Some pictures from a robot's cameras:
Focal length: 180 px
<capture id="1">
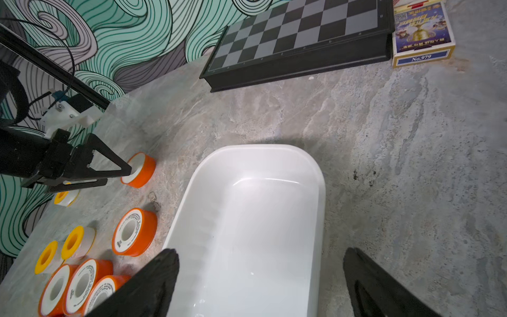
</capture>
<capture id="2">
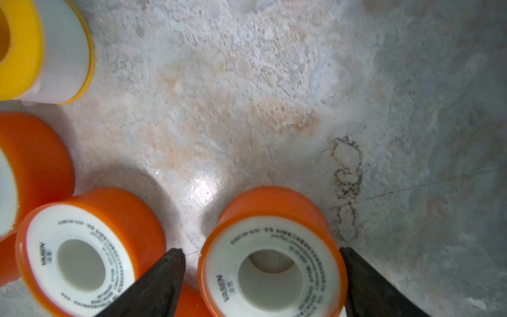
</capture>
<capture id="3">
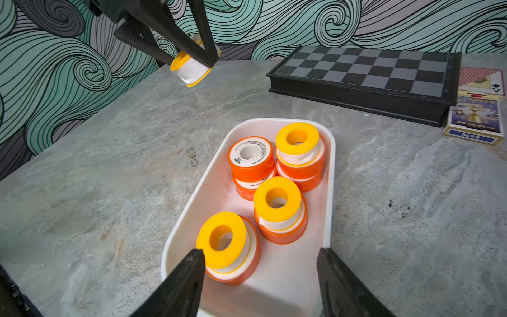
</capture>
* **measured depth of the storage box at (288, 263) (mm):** 210
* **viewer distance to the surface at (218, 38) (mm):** 641
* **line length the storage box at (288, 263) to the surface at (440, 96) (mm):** 344
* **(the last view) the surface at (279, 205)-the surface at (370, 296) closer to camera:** surface at (370, 296)
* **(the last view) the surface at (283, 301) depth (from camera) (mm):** 189
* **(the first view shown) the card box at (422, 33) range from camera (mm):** 236
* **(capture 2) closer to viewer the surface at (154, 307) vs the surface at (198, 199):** surface at (154, 307)
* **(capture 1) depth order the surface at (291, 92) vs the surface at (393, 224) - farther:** surface at (291, 92)
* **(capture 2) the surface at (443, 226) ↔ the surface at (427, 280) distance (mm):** 32
